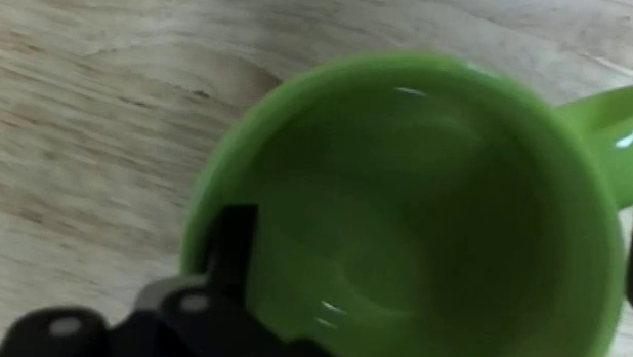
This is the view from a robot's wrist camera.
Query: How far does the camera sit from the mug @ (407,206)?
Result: approximately 21.5 centimeters
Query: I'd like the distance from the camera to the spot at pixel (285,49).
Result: approximately 23.6 centimeters
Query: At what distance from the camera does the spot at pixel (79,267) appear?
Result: approximately 24.9 centimeters
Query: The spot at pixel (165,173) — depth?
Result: approximately 24.3 centimeters
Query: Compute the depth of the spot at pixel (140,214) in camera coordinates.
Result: approximately 24.6 centimeters
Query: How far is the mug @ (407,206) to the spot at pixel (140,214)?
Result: approximately 8.9 centimeters
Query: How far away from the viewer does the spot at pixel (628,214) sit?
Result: approximately 23.1 centimeters
